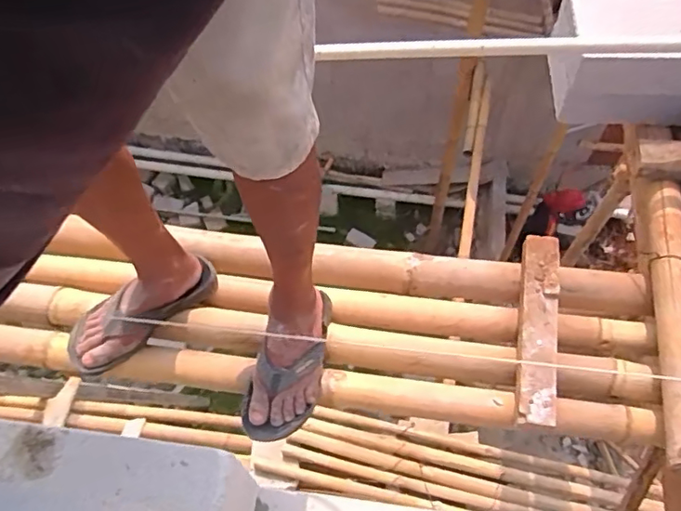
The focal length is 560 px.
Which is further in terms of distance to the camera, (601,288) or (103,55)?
(601,288)

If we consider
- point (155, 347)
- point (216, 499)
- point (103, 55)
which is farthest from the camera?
point (155, 347)

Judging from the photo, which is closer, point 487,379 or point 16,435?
point 16,435

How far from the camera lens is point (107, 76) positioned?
19.2 cm

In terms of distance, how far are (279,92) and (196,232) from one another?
0.498m

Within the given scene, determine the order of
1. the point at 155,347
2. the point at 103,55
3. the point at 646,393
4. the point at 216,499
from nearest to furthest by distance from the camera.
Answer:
the point at 103,55
the point at 216,499
the point at 646,393
the point at 155,347

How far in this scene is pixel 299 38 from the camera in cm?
54.8

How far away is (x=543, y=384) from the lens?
0.781 meters

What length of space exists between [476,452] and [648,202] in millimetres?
1510

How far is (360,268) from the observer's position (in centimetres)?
95.7

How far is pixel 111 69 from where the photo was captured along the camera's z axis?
19.1cm

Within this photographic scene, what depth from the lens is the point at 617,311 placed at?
89.6 cm

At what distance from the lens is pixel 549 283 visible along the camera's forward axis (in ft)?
2.869

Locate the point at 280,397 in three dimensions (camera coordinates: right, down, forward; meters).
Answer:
(-0.088, 0.212, 0.819)

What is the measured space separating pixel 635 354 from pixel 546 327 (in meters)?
0.148

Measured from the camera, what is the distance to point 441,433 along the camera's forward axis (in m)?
2.237

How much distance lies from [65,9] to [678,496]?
1699mm

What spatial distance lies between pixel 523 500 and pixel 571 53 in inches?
67.11

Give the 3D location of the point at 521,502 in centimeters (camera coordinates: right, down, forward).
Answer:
(68.3, 93.1, 202.2)

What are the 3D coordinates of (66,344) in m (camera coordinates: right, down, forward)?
(-0.434, 0.144, 0.898)

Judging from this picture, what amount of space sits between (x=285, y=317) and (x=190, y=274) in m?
0.209

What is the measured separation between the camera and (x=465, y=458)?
2146 mm

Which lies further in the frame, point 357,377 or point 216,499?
point 357,377
